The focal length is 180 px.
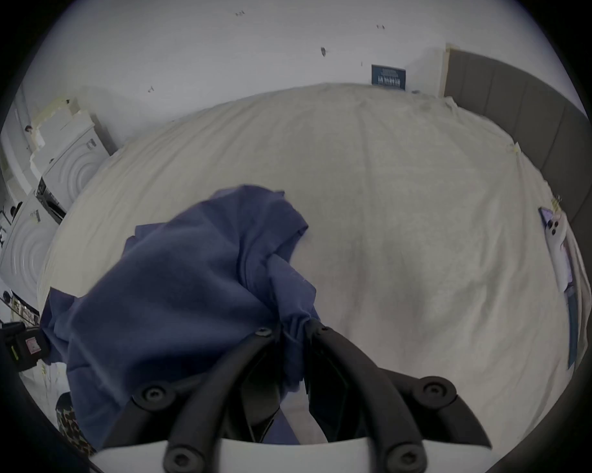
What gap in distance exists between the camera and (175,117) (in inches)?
31.34

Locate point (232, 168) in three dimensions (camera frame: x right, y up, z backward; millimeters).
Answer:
(-95, 102, -253)

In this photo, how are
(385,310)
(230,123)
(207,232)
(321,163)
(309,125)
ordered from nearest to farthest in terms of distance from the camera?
(385,310)
(207,232)
(321,163)
(309,125)
(230,123)

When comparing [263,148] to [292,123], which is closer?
[263,148]

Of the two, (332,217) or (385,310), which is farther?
(332,217)

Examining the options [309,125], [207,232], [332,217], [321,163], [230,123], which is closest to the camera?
[207,232]

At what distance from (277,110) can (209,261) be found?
43.9 centimetres

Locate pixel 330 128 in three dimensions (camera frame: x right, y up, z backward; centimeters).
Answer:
(6.2, 19.7, -29.4)

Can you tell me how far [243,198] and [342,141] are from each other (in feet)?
0.63

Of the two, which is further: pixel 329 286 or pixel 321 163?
pixel 321 163

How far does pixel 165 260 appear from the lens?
0.14 m

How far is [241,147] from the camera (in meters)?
0.29

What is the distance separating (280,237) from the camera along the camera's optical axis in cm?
16.4

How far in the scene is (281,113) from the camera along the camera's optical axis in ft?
1.26

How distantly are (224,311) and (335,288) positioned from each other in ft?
0.30

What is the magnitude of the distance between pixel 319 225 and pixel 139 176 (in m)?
0.45

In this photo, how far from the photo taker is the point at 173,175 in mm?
279

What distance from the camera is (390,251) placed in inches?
5.93

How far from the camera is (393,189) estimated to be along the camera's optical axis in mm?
191

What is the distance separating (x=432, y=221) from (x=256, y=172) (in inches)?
8.87

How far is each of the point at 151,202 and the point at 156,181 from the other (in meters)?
0.07

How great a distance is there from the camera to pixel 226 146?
304mm

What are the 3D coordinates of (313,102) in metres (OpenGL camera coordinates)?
(0.049, 0.369, -0.418)
